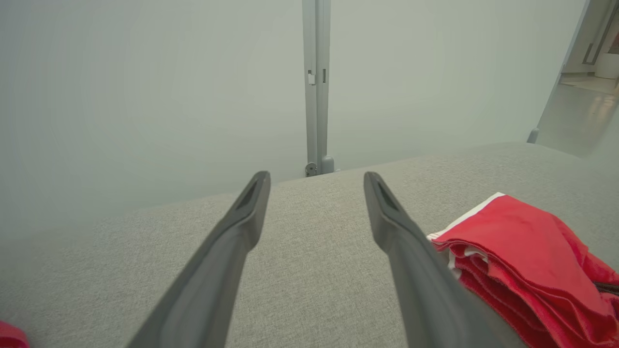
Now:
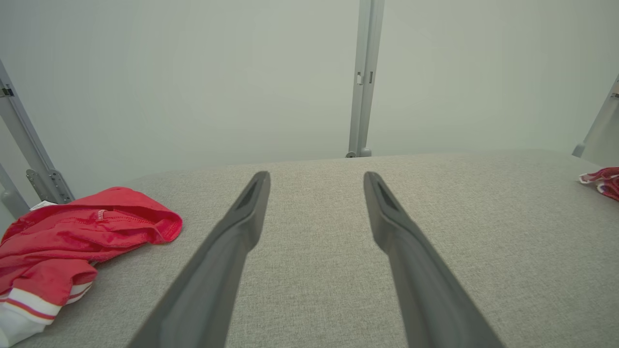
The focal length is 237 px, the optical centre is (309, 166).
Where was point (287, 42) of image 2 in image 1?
[217, 37]
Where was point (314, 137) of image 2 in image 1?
[265, 150]
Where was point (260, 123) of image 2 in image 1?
[195, 140]
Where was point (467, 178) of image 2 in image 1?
[455, 194]
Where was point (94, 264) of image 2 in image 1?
out of view
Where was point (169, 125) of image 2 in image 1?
[69, 154]
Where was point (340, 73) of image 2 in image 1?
[287, 72]
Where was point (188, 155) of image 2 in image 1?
[103, 190]
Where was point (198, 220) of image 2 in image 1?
[65, 333]
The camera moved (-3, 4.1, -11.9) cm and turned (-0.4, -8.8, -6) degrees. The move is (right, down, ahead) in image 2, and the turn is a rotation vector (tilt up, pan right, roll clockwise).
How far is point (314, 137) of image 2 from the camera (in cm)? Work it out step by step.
In image 1: (265, 150)
Lens distortion: small
Corrected for the turn = (265, 150) rotated by (0.4, 8.8, 6) degrees = (304, 146)
Disparity in x = 304 − 314 = -10 px
Pixels from centre = 304 − 309 = -5 px
Depth = (focal length × move right − pixels from centre × move ahead) / disparity = (237 × (-3) − (-5) × (-11.9)) / (-10) = (-711 − 59.5) / (-10) = -770.5 / (-10) = 77.0 cm
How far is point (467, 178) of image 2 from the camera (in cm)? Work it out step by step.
In image 1: (455, 194)
Lens distortion: small
Corrected for the turn = (455, 194) rotated by (0.4, 8.8, 6) degrees = (506, 214)
Disparity in x = 506 − 467 = 39 px
Pixels from centre = 506 − 309 = 197 px
Depth = (focal length × move right − pixels from centre × move ahead) / disparity = (237 × (-3) − 197 × (-11.9)) / 39 = (-711 − (-2344.3)) / 39 = 1633.3 / 39 = 41.9 cm
